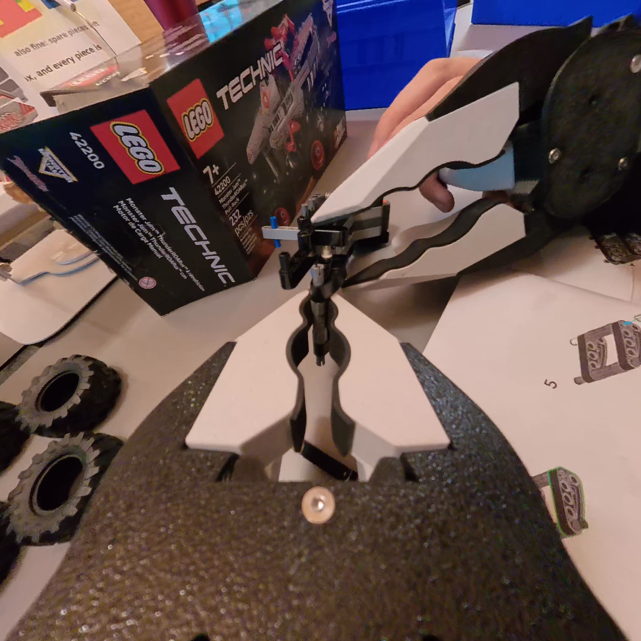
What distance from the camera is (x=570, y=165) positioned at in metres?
0.130

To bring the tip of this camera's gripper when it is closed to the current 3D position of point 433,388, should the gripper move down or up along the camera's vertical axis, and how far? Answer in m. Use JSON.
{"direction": "down", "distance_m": 0.034}

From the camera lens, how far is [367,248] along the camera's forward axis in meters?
0.237

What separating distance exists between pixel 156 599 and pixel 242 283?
221mm

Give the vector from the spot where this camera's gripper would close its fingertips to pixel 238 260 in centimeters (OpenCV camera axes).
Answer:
(-6.8, -3.5, 7.0)

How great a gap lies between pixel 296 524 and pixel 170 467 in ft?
0.104

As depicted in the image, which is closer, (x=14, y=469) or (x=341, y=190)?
(x=341, y=190)

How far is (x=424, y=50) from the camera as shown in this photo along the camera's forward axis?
0.324 meters

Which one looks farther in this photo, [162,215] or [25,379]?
[25,379]

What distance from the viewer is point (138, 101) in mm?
133

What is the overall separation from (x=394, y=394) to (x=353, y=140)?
380 mm

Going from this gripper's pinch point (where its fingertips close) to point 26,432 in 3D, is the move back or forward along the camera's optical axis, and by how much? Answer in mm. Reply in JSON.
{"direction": "forward", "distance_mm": 40}

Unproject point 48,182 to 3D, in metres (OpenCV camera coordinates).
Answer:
(-0.150, -0.076, 0.148)

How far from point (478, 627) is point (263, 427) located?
50 millimetres

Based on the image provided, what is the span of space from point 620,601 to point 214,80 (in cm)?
31.9

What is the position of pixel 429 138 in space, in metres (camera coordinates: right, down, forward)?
(0.048, -0.079, 0.117)

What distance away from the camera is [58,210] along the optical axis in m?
0.158

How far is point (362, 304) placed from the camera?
20.9 centimetres

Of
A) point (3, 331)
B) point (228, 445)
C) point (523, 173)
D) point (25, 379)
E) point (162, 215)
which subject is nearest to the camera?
point (228, 445)

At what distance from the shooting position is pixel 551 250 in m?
0.201

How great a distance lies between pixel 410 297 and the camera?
0.204 meters

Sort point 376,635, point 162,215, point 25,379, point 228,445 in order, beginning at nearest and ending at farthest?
point 376,635 → point 228,445 → point 162,215 → point 25,379

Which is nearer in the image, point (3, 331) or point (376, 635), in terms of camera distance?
point (376, 635)

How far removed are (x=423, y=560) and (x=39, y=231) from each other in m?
0.540

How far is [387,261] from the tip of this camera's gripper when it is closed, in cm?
4.2

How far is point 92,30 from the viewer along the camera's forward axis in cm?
20.9

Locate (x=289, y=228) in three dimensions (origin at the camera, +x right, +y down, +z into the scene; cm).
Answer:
(-1.7, -5.1, 14.8)
